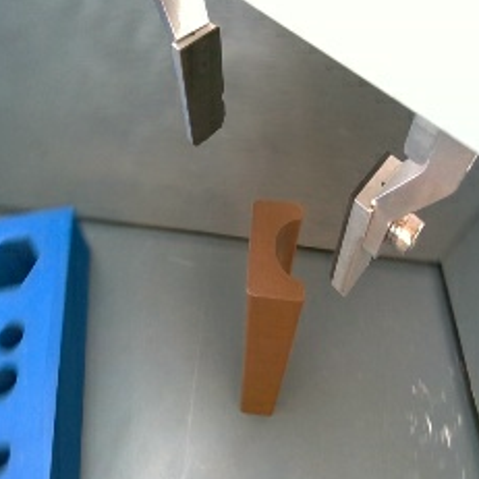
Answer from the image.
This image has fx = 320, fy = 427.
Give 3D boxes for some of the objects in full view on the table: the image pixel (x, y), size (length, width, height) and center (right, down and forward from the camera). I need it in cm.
1. brown wooden block: [274, 299], [4.8, 2.7, 15.0], [1.8, 5.2, 22.7] cm

